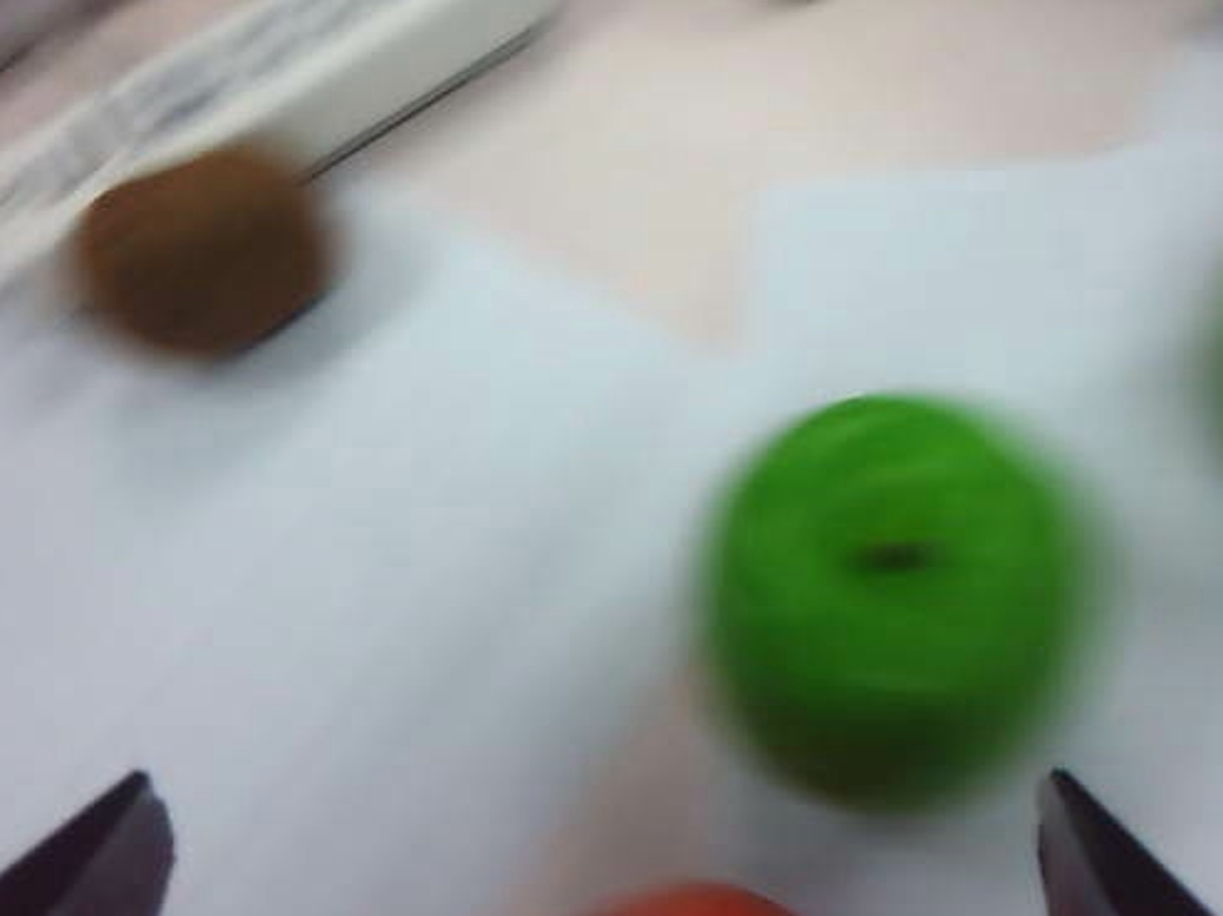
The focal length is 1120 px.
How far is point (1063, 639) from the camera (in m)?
0.198
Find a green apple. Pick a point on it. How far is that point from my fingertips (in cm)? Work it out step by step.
Where the fingertips would meet: pixel (597, 783), depth ≈ 9.6 cm
Green apple: pixel (894, 553), depth ≈ 20.1 cm
Forward = object depth − fingertip depth = 20.1 − 9.6 = 10.5 cm
Right of the fingertips ≈ 4.3 cm
Down from the fingertips ≈ 0.0 cm
Straight-line distance = √(forward² + right² + down²) = √(10.5² + 4.3² + 0.0²) = 11.3 cm
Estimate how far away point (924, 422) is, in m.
0.217
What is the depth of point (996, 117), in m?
0.342
